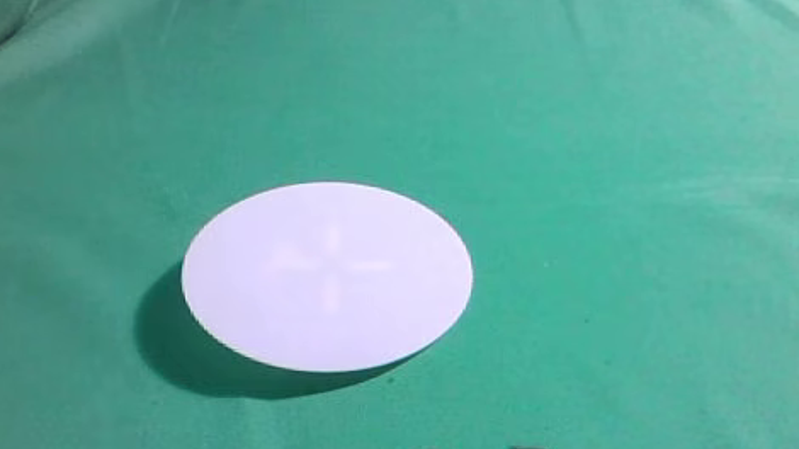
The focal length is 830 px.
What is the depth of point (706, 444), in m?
0.275
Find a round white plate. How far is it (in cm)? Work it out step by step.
Position in the image: (320, 276)
Endpoints: (182, 277), (471, 277)
Span in the image = 471 - 182 = 289 px
Physical span: about 11.5 cm
Depth = focal length * physical span / span in the image = 830 * 11.5 / 289 = 33.0 cm
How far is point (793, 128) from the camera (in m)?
0.425
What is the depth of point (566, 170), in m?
0.406
